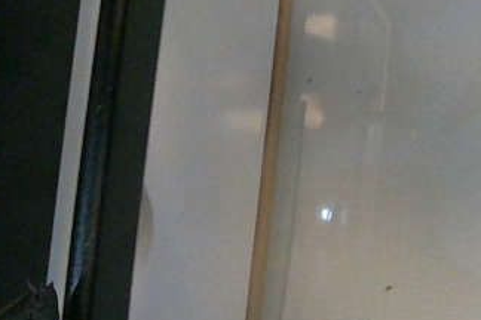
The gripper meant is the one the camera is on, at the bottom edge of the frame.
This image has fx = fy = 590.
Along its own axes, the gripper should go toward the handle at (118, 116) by 1.2 in left and 1.0 in up.
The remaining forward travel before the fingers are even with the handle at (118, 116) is 0.9 in.
